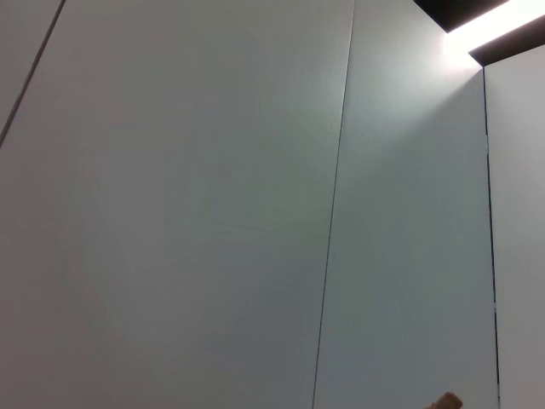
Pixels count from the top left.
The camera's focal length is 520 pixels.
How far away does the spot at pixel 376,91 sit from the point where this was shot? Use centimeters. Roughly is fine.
84 cm.
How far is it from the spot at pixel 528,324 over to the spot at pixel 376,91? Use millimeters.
458 mm.
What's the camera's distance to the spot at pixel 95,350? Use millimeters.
454 mm.
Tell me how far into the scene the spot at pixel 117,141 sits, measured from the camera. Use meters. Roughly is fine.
0.51 m.
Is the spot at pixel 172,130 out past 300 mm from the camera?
Yes.
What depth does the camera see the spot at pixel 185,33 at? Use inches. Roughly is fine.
23 in.
